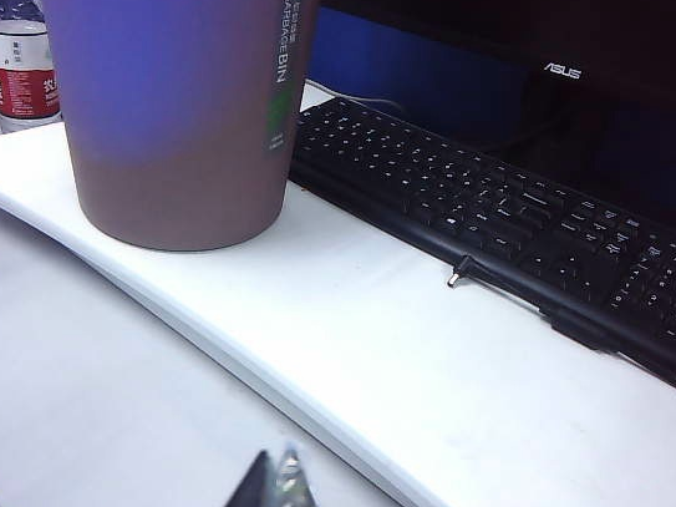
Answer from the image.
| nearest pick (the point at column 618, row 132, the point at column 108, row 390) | the point at column 108, row 390 |
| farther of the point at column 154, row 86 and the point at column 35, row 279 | the point at column 35, row 279 |
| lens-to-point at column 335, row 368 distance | 35.2 cm |
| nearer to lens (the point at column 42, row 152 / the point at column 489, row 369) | the point at column 489, row 369 |
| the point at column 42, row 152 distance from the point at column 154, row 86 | 23.9 cm |
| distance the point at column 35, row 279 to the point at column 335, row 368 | 26.0 cm |
